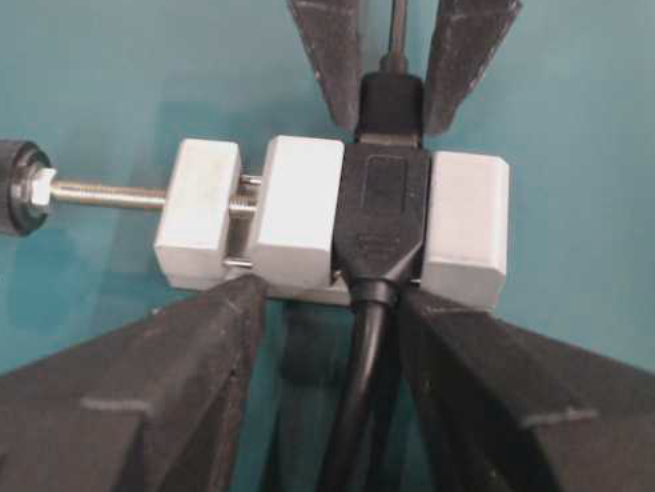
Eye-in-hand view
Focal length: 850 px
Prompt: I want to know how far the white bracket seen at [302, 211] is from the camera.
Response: Approximately 14.6 centimeters

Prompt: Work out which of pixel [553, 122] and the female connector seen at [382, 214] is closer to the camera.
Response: The female connector seen at [382, 214]

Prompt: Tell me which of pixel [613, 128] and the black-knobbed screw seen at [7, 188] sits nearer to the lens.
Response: The black-knobbed screw seen at [7, 188]

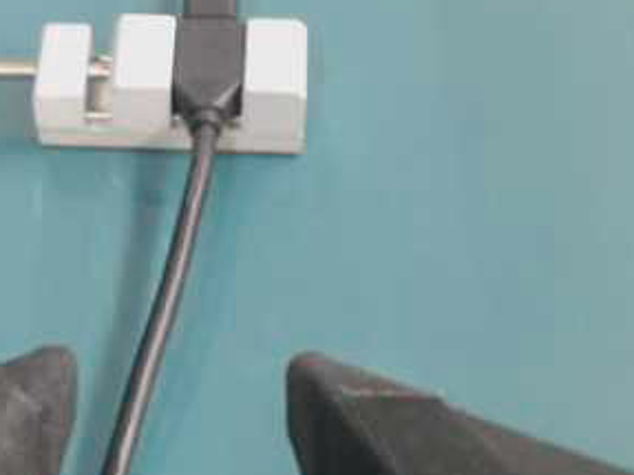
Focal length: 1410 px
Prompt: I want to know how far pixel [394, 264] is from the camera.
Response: Approximately 31.3 centimeters

